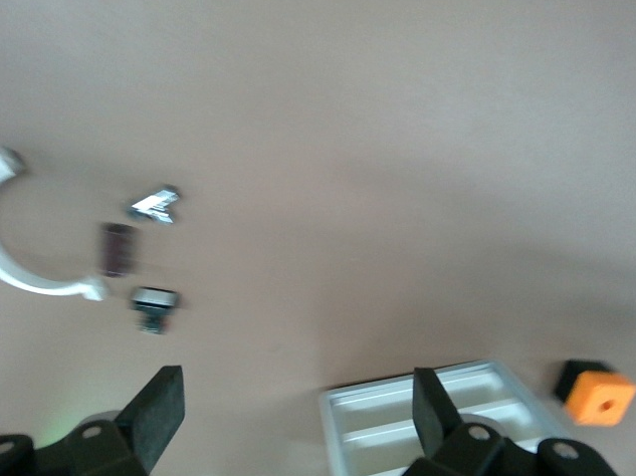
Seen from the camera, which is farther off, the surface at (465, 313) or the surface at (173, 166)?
the surface at (465, 313)
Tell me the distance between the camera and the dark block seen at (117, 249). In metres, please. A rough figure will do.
0.47 metres
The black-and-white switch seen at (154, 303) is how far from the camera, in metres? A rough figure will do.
0.49 metres
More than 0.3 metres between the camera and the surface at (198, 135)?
yes
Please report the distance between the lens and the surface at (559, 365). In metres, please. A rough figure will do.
0.65 metres
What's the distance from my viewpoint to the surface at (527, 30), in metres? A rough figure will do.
0.45 metres
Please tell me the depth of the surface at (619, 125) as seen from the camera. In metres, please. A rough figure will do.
0.51 metres
